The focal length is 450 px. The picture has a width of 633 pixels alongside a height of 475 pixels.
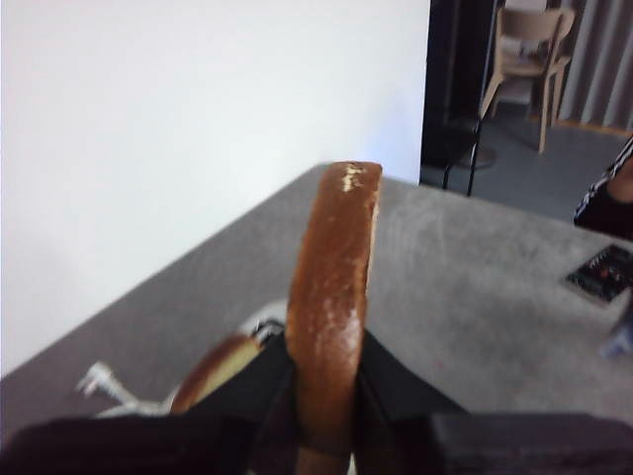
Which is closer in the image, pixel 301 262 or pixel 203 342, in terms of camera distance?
pixel 301 262

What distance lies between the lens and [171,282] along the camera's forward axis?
0.852 metres

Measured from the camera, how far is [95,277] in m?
0.775

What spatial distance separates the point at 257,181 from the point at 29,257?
1.614ft

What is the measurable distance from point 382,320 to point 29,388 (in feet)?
1.807

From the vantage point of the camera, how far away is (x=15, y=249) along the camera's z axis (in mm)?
653

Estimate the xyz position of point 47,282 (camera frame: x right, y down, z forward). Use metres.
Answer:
(-0.433, 0.069, 0.709)

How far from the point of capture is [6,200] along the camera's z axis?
0.623 meters

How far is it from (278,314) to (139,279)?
45.8 cm

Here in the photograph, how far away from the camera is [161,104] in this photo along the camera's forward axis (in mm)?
773

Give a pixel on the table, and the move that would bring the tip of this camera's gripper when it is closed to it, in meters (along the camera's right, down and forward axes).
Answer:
(465, 296), offset (0.242, 0.073, 0.637)

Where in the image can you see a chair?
[530, 49]

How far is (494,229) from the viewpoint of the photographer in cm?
91.9

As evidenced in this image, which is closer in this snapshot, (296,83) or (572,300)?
(572,300)

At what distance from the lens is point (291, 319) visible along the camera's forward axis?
9.7 centimetres

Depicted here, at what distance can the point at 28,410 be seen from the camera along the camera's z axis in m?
0.647

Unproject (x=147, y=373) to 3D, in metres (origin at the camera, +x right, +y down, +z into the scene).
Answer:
(-0.266, 0.205, 0.682)

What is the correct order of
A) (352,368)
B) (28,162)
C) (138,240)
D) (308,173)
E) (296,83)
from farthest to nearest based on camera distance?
(308,173), (296,83), (138,240), (28,162), (352,368)

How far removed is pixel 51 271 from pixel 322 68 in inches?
29.38

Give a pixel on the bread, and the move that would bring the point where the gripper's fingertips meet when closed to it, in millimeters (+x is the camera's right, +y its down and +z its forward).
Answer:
(336, 278), offset (3, -18, -38)
